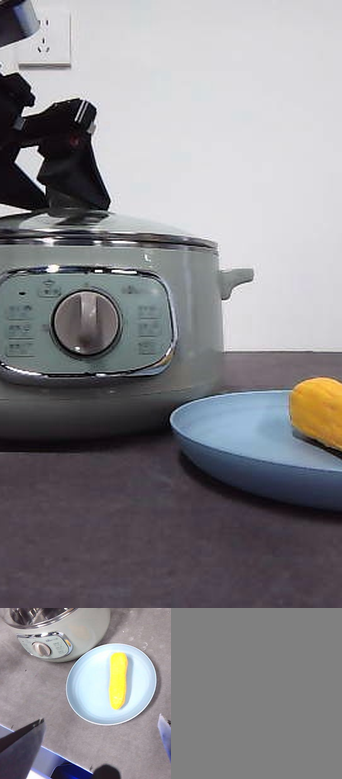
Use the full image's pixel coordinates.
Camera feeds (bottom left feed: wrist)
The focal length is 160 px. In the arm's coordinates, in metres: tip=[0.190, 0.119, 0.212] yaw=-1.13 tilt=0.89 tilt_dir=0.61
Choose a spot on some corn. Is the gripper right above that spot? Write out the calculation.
Corn: pixel (117, 680)
Where the gripper would land: (125, 756)
Offset right in the image ≈ -0.002 m
Offset up in the image ≈ 0.140 m
Image right, in the arm's axes = (cos(yaw), sin(yaw)) = (cos(-1.13), sin(-1.13)) = (0.427, -0.904)
Image up, in the arm's axes = (-sin(yaw), cos(yaw)) = (0.904, 0.427)
Move = offset right × image right + offset up × image up = -0.002 × (0.427, -0.904) + 0.140 × (0.904, 0.427) = (0.126, 0.062) m
Target = tip + move = (0.190, 0.119) + (0.126, 0.062) = (0.316, 0.181) m
Distance to move = √(0.126² + 0.062²) = 0.140 m
Lined up (within 0.02 m)? 0.140 ≥ 0.02, so no
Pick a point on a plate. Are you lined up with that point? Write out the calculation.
Plate: pixel (90, 688)
Where the gripper would land: (125, 756)
Offset right in the image ≈ -0.071 m
Offset up in the image ≈ 0.149 m
Image right, in the arm's axes = (cos(yaw), sin(yaw)) = (cos(-1.13), sin(-1.13)) = (0.427, -0.904)
Image up, in the arm's axes = (-sin(yaw), cos(yaw)) = (0.904, 0.427)
Move = offset right × image right + offset up × image up = -0.071 × (0.427, -0.904) + 0.149 × (0.904, 0.427) = (0.104, 0.128) m
Target = tip + move = (0.190, 0.119) + (0.104, 0.128) = (0.294, 0.247) m
Distance to move = √(0.104² + 0.128²) = 0.165 m
Lined up (within 0.02 m)? 0.165 ≥ 0.02, so no
